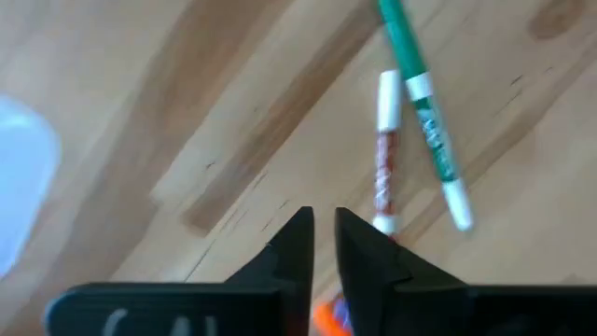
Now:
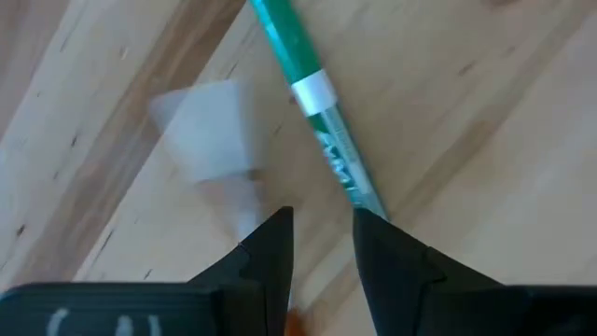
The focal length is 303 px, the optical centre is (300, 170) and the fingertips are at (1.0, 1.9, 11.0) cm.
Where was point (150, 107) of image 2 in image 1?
[305, 93]
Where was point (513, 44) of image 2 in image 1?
[552, 65]
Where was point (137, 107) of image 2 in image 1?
[296, 93]
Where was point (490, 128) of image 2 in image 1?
[530, 123]
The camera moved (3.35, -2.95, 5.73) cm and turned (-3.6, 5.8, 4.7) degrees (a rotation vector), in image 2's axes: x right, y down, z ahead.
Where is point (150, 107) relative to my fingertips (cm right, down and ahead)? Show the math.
Match in image 1: (305, 93)
Lens distortion: small
Without the rotation = (305, 93) rotated by (3.6, -5.8, -4.7) degrees = (267, 73)
Parallax in x = 267 - 150 = 117 px
Pixels from centre = 267 - 300 = -33 px
Depth = (focal length * move right - pixels from centre * move ahead) / parallax = (303 * 3.35 - (-33) * 5.73) / 117 = (1015.05 - (-189.09)) / 117 = 1204.14 / 117 = 10.3 cm
Right of the camera = (x - centre x) * depth / focal length = (150 - 300) * 10.3 / 303 = -5.1 cm
Down from the camera = (y - centre y) * depth / focal length = (107 - 170) * 10.3 / 303 = -2.1 cm
Offset = (right, down, depth) - fingertips = (-5.1, -2.1, 10.3) - (1.0, 1.9, 11.0) = (-6.1, -4.0, -0.7) cm
Between the fingers? no
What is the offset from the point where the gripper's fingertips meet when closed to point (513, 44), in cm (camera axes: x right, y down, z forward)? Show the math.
Match in image 1: (552, 65)
Lens distortion: small, but the parallax is too slight for a reliable depth
Estimated depth: about 10.0 cm
Right of the camera = (x - centre x) * depth / focal length = (513 - 300) * 10.0 / 303 = 7.0 cm
Down from the camera = (y - centre y) * depth / focal length = (44 - 170) * 10.0 / 303 = -4.2 cm
Offset = (right, down, depth) - fingertips = (7.0, -4.2, 10.0) - (1.0, 1.9, 11.0) = (6.0, -6.1, -1.0) cm
Between the fingers? no
